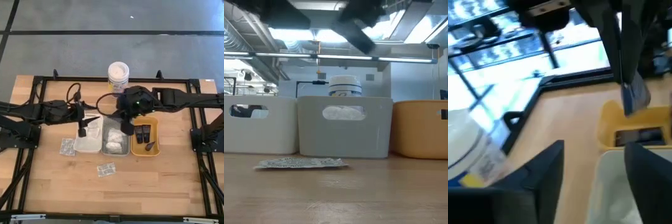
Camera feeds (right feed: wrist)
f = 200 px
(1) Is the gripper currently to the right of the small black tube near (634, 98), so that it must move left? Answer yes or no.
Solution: no
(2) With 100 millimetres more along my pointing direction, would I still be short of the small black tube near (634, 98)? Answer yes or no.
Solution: no
